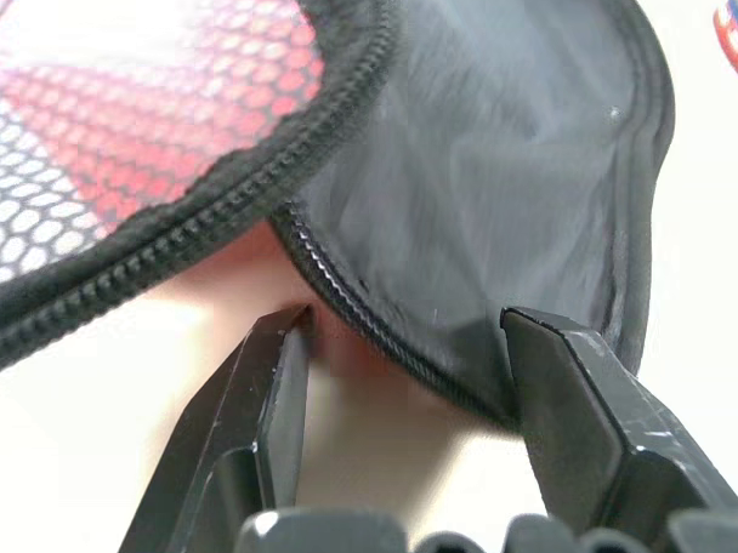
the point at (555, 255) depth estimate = 133 mm
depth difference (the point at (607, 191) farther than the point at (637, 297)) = 23 mm
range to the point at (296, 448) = 83 mm
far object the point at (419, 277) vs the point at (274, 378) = the point at (419, 277)
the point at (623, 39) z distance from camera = 210 mm
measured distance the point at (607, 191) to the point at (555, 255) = 40 mm
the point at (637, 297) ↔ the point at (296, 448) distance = 103 mm
